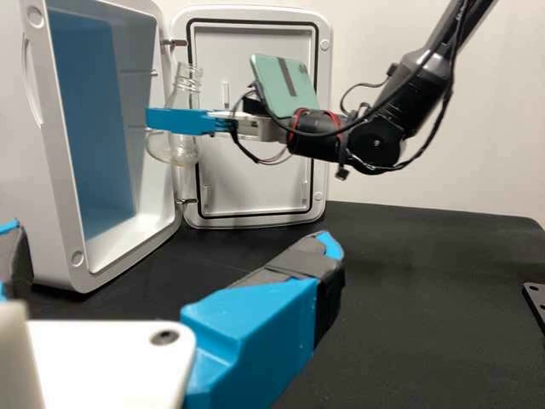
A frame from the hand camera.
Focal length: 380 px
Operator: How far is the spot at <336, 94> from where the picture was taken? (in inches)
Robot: 29.1
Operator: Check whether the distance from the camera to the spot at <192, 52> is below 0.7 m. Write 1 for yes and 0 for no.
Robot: 1
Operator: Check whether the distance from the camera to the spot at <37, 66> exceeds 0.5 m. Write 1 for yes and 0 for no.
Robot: 0
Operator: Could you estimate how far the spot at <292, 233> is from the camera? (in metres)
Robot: 0.658
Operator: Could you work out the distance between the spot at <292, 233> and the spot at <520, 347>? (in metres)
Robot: 0.357
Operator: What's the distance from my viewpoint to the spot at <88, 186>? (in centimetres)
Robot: 59.1
